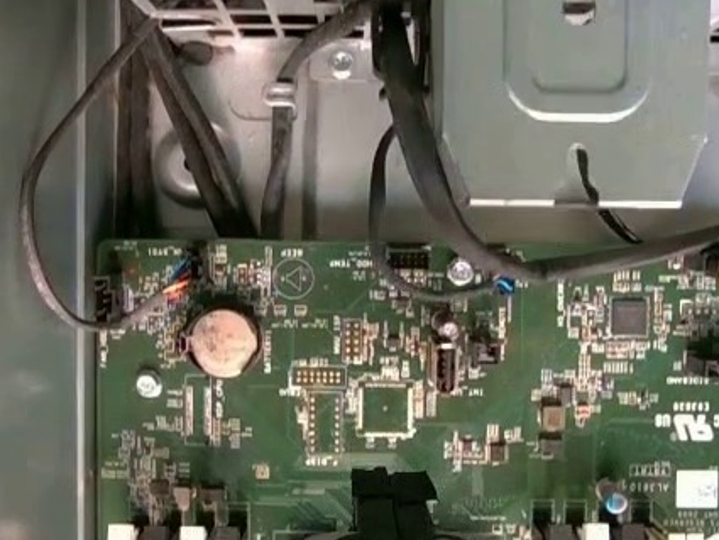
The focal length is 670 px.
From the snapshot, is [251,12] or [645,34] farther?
[251,12]

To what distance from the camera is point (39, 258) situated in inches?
6.45

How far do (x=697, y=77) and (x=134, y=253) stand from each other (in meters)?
0.157

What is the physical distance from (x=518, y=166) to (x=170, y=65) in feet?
0.415

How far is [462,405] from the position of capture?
20.7 cm

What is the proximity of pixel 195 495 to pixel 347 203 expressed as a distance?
102mm

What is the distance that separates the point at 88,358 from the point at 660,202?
16.3cm

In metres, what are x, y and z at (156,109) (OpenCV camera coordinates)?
(-0.066, -0.053, 0.215)

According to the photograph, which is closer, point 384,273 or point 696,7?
point 696,7

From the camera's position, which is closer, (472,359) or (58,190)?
(58,190)

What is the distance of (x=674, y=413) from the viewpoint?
20.8 cm

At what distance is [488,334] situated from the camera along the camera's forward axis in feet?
0.669

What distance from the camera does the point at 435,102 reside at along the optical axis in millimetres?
128

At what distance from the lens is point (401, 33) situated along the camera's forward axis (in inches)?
5.41

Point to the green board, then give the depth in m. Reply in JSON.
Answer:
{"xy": [386, 405], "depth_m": 0.207}

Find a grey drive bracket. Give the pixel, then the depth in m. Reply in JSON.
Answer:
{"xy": [572, 26], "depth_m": 0.118}

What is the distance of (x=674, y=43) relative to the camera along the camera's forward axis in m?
0.119

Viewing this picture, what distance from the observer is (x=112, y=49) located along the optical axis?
200 mm

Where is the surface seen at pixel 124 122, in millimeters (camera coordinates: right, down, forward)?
(-76, -48, 214)
